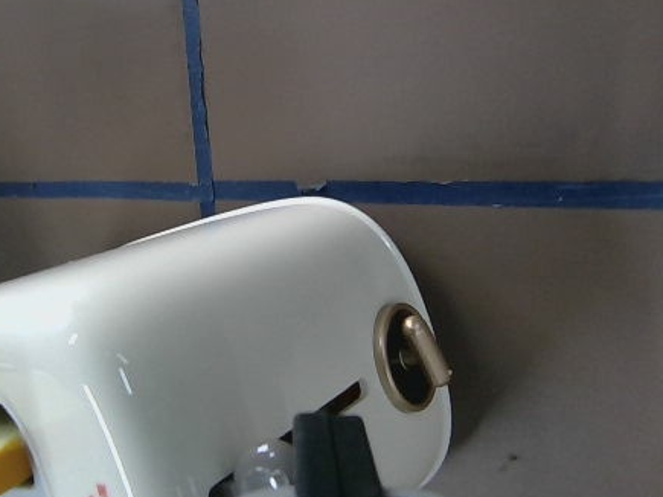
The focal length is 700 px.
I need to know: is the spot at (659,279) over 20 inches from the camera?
no
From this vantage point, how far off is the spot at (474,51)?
I'd estimate 10.6 inches.
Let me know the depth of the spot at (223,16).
Roughly 12.7 inches from the viewpoint.
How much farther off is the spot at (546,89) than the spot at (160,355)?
2.8 inches more distance.
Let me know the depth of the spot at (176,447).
Approximately 7.1 inches.
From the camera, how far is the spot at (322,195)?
Around 12.5 inches.
